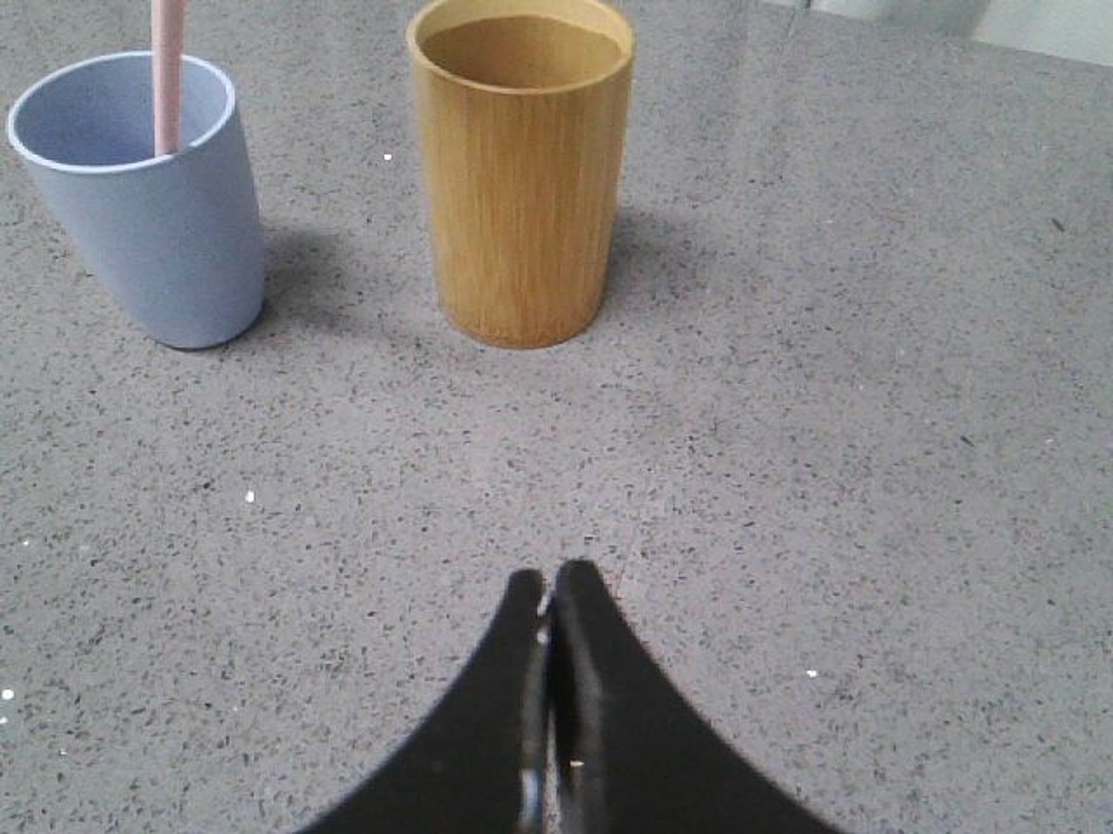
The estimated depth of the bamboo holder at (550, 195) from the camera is 13 in.
